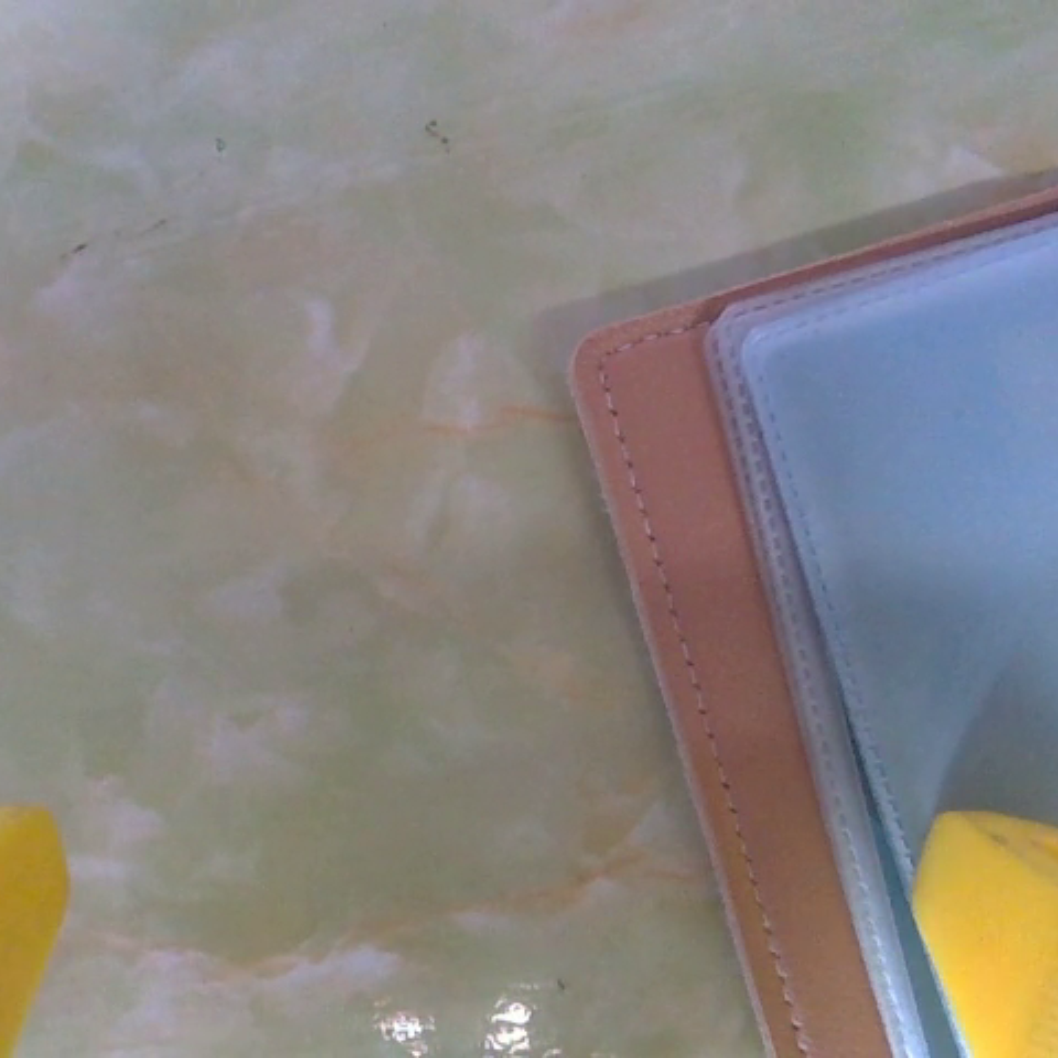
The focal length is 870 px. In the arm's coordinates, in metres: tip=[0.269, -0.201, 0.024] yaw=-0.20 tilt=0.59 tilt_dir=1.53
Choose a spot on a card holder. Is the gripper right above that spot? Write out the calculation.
Card holder: at (691, 640)
Going straight down, the gripper lands at: (501, 776)
Error right in the picture ≈ 0.023 m
Error up in the picture ≈ 0.017 m
Picture right, in the arm's axes = (cos(yaw), sin(yaw)) = (cos(-0.20), sin(-0.20)) = (0.980, -0.199)
Picture up, in the arm's axes = (-sin(yaw), cos(yaw)) = (0.199, 0.980)
Move = error right × picture right + error up × picture up = 0.023 × (0.980, -0.199) + 0.017 × (0.199, 0.980) = (0.026, 0.012) m
Target = tip + move = (0.269, -0.201) + (0.026, 0.012) = (0.295, -0.189) m
Length of the move = √(0.026² + 0.012²) = 0.029 m
Lined up (within 0.02 m)? 0.029 ≥ 0.02, so no
